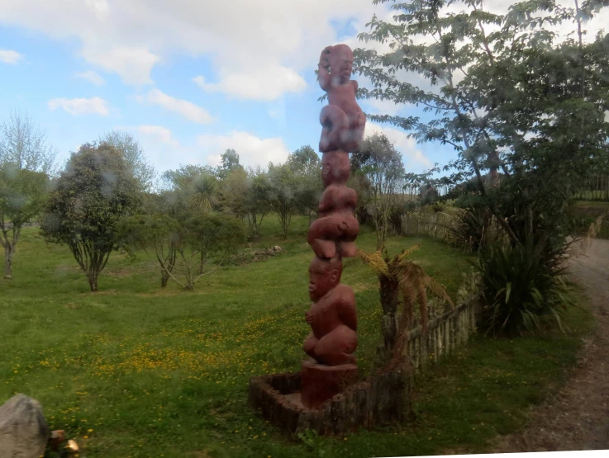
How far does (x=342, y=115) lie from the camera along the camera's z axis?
4.05 metres

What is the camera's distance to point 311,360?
13.8 ft

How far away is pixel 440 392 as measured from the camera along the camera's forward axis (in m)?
4.52

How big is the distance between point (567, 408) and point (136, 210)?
10.7 meters

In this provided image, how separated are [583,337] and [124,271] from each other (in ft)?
39.9

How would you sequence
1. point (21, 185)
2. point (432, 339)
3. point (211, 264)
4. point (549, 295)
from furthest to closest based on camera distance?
point (211, 264), point (21, 185), point (549, 295), point (432, 339)

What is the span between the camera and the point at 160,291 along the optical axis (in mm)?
12039

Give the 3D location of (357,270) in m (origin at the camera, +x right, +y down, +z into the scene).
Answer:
(1.05, 0.82, 10.44)

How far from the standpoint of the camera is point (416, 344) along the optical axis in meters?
4.75

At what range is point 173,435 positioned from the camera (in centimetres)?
382

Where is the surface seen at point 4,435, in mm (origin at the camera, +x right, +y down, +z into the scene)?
(-1802, 1241, 3168)

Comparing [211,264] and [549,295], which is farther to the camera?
[211,264]

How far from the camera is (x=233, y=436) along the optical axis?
152 inches

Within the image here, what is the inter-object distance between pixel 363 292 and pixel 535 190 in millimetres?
3557

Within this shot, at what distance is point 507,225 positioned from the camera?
7039 mm

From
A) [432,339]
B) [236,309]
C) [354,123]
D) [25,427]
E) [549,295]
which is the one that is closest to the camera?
[25,427]

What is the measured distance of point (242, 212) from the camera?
14688 mm

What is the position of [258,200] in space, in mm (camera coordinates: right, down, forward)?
(-1238, -752, 14109)

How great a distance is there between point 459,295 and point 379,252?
6.16ft

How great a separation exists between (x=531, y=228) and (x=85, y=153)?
31.8 ft

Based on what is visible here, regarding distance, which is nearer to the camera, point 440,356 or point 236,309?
point 440,356

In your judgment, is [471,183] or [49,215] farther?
[49,215]

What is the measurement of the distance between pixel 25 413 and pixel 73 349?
361 centimetres
